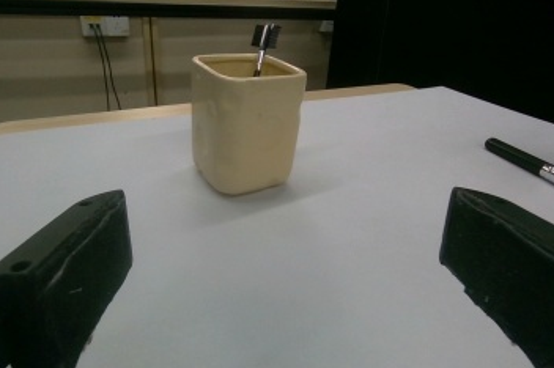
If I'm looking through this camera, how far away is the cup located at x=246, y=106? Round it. about 26 cm
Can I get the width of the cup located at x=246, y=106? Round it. about 10 cm
